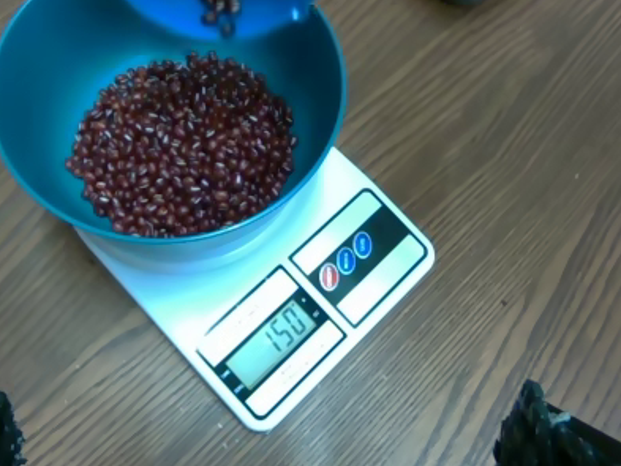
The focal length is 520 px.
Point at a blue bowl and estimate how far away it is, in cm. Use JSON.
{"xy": [79, 35], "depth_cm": 28.0}
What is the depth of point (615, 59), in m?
0.386
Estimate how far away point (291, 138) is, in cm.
29.3
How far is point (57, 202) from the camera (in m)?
0.251
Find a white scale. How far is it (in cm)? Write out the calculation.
Pixel: (269, 304)
Edges: (168, 337), (350, 162)
Size in pixels = √((350 - 168)² + (337 - 162)²) = 252 px
Actual size ≈ 15.2 cm
Distance = focal length · actual size / size in pixels = 520 · 15.2 / 252 = 31.4 cm
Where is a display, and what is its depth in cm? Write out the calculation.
Pixel: (275, 340)
Edges: (236, 377), (305, 311)
Size in pixels = √((305 - 236)² + (377 - 311)²) = 95 px
Actual size ≈ 5.3 cm
Distance = focal length · actual size / size in pixels = 520 · 5.3 / 95 = 29.0 cm
